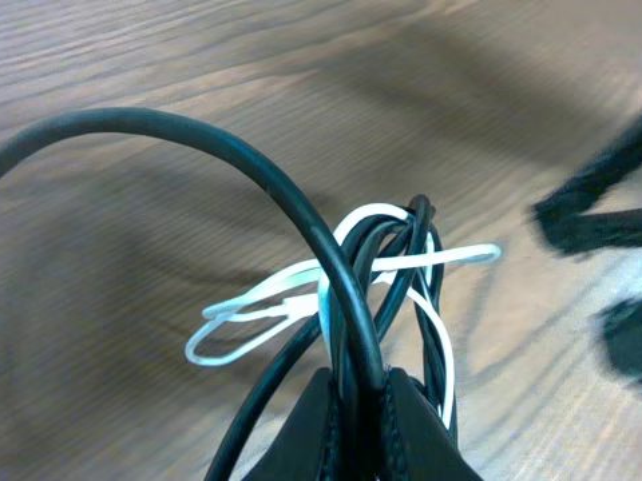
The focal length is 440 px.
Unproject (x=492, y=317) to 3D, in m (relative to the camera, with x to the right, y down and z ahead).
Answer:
(0.112, 0.050, 0.272)

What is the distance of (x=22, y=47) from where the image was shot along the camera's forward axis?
0.28 meters

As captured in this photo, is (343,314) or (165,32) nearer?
(343,314)

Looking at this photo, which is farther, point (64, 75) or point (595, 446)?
point (64, 75)

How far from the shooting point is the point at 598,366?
0.894 ft

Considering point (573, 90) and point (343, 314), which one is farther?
point (573, 90)

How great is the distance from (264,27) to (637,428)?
380 mm

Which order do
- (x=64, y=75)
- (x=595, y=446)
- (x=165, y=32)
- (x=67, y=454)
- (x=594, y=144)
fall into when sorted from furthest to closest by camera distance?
1. (x=594, y=144)
2. (x=165, y=32)
3. (x=64, y=75)
4. (x=595, y=446)
5. (x=67, y=454)

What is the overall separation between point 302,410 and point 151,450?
17.2cm

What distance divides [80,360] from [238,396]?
7.8cm

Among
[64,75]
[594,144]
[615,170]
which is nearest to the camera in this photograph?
[615,170]

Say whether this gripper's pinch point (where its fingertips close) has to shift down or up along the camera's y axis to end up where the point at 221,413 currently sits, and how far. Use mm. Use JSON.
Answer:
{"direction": "down", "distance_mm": 53}

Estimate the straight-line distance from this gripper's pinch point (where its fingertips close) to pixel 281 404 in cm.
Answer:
14.7

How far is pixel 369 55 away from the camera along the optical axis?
0.34 m

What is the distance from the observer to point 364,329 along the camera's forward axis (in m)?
0.08

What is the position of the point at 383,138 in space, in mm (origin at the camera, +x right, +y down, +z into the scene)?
(45, -74, 310)

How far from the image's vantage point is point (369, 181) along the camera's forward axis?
0.29m

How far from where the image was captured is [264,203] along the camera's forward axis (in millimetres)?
273

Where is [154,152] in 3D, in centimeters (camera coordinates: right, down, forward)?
(-9.9, -5.3, 27.1)

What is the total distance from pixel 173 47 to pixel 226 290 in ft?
0.58

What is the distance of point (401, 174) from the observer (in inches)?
11.87

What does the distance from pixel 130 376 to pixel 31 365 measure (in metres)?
0.04

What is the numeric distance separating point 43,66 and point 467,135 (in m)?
0.29

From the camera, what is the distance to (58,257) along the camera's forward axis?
0.24 metres

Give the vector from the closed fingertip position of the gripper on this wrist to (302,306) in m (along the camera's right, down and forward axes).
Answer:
(-0.018, 0.004, 0.157)

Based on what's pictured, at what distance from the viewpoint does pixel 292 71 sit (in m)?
0.32

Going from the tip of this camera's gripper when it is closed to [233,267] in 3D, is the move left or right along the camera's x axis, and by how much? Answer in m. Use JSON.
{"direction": "left", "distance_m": 0.057}
